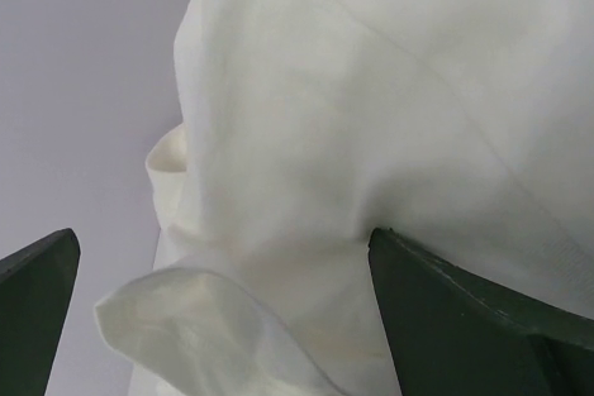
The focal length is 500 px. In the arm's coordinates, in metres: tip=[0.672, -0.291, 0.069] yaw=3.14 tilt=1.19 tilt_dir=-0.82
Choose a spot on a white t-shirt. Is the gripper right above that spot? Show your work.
White t-shirt: at (364, 89)
Going straight down, the gripper lands at: (254, 237)
Gap right in the image: about 0.036 m
Gap up in the image: about 0.044 m
Image right, in the arm's axes = (cos(yaw), sin(yaw)) = (cos(3.14), sin(3.14)) = (-1.000, 0.002)
Image up, in the arm's axes = (-sin(yaw), cos(yaw)) = (-0.002, -1.000)
Move = gap right * image right + gap up * image up = 0.036 * (-1.000, 0.002) + 0.044 * (-0.002, -1.000) = (-0.036, -0.044) m
Target = tip + move = (0.672, -0.291) + (-0.036, -0.044) = (0.636, -0.335) m
Distance to move = sqrt((-0.036)^2 + (-0.044)^2) = 0.057 m
Lined up (within 0.02 m)? 0.057 >= 0.02, so no
